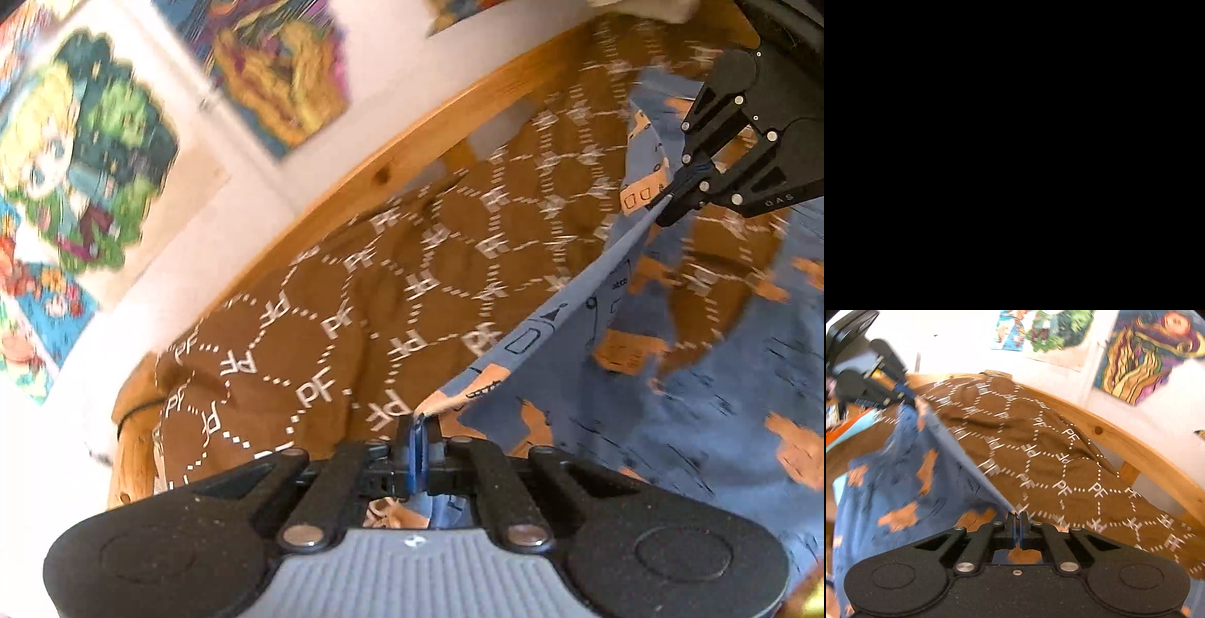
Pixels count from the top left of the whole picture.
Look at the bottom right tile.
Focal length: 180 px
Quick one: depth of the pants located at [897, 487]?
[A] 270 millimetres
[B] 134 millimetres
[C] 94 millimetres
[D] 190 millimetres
[A] 270 millimetres
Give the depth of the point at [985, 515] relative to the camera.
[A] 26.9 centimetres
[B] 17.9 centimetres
[A] 26.9 centimetres
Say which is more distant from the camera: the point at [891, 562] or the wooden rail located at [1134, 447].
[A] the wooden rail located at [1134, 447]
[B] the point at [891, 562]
[A] the wooden rail located at [1134, 447]
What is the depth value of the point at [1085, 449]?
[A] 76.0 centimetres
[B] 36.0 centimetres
[B] 36.0 centimetres
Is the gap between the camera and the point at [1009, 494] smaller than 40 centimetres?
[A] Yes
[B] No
[A] Yes
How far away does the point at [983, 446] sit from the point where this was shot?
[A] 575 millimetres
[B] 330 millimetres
[B] 330 millimetres
